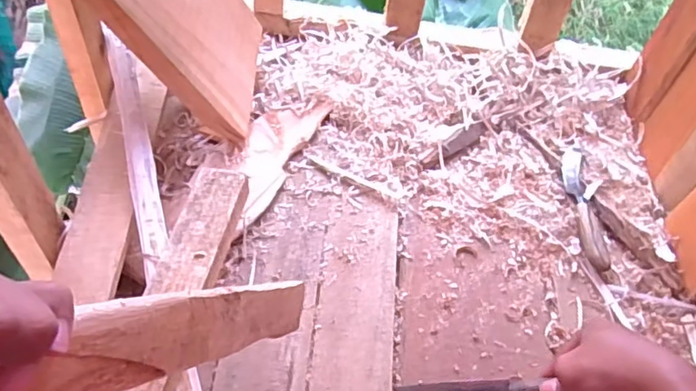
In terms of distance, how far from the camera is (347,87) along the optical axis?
79.2cm

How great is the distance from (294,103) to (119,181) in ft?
0.849

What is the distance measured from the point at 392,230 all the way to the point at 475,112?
9.05 inches

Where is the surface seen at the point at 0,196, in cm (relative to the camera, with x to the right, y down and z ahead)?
(-30.9, 0.1, 51.7)

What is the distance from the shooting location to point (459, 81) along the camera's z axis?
83.6 cm

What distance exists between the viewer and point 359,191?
2.399ft

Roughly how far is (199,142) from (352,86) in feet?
0.716

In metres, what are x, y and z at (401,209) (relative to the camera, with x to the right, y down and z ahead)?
(0.066, 0.018, 0.720)

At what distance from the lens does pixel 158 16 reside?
0.600 m

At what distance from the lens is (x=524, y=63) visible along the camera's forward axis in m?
0.850

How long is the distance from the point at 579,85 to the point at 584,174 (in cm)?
15.5

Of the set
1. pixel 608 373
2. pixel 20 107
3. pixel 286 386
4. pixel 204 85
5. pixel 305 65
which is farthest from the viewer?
pixel 20 107

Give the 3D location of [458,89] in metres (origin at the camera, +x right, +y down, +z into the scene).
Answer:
(0.156, -0.150, 0.824)

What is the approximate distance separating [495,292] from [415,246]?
0.106 meters

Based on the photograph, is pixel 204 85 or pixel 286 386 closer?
pixel 286 386

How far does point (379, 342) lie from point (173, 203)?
0.286m

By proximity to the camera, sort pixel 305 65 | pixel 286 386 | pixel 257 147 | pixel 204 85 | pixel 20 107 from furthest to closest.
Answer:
pixel 20 107
pixel 305 65
pixel 257 147
pixel 204 85
pixel 286 386

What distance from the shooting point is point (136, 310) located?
0.862 feet

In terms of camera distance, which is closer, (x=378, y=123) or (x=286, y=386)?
(x=286, y=386)

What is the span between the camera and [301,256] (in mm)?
670

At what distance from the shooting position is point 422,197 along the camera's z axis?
0.737 meters

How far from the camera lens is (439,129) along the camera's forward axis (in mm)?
788

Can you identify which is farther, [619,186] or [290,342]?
[619,186]
